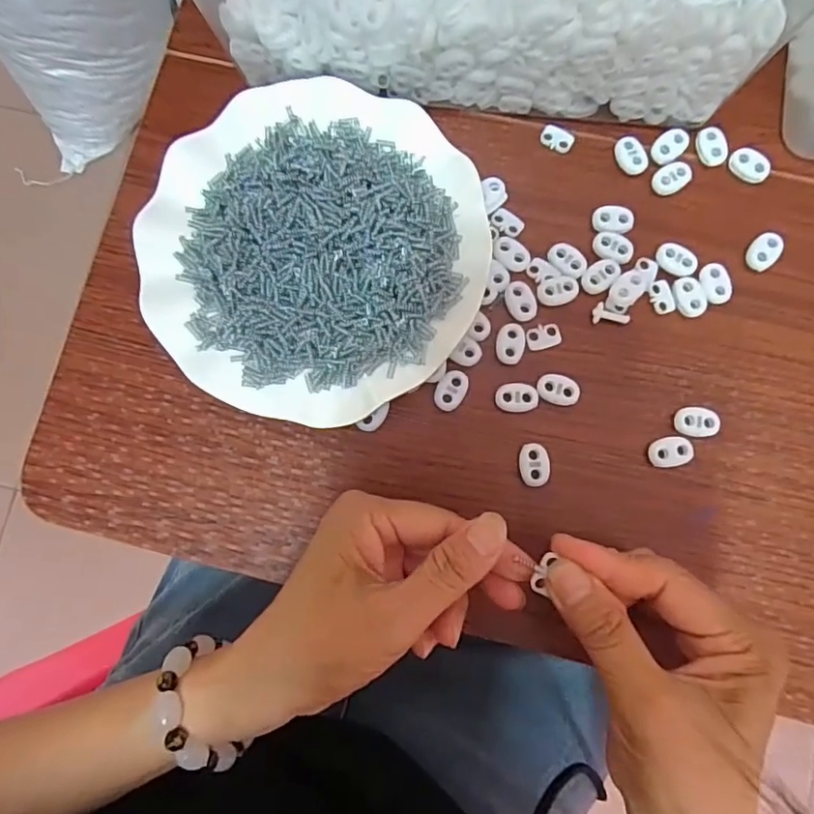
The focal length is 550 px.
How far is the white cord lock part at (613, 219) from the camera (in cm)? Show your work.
Opposite edges: (591, 217), (634, 221)
True span ≈ 2.5 cm
Span in the image = √((634 - 591)² + (221 - 217)²) = 43 px
Depth = focal length × true span / span in the image = 550 × 2.5 / 43 = 32.0 cm
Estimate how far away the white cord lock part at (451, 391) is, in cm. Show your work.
Opposite edges: (451, 370), (451, 412)
True span ≈ 2.3 cm
Span in the image = 412 - 370 = 42 px
Depth = focal length × true span / span in the image = 550 × 2.3 / 42 = 30.1 cm
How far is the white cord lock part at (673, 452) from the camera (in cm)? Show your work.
Opposite edges: (646, 452), (694, 452)
True span ≈ 2.5 cm
Span in the image = 694 - 646 = 48 px
Depth = focal length × true span / span in the image = 550 × 2.5 / 48 = 28.6 cm
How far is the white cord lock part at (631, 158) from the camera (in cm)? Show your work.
Opposite edges: (631, 136), (631, 176)
True span ≈ 2.3 cm
Span in the image = 176 - 136 = 40 px
Depth = focal length × true span / span in the image = 550 × 2.3 / 40 = 31.6 cm
